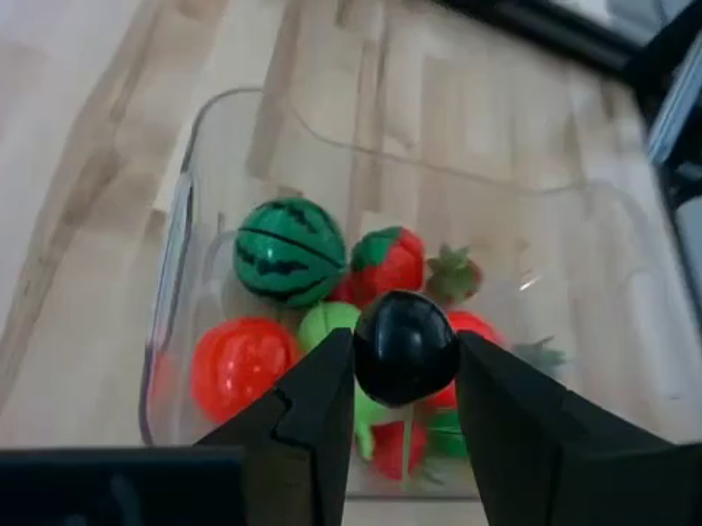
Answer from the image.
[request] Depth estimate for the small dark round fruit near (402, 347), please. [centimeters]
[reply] 9.3 centimeters
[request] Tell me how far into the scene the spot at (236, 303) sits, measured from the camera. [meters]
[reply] 0.278 meters
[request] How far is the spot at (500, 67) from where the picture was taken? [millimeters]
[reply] 478 millimeters
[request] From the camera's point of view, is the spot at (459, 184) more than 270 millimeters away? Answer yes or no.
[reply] yes
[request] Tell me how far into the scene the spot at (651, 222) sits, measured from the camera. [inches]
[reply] 17.9 inches
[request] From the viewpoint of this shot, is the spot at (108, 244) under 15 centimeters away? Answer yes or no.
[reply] no
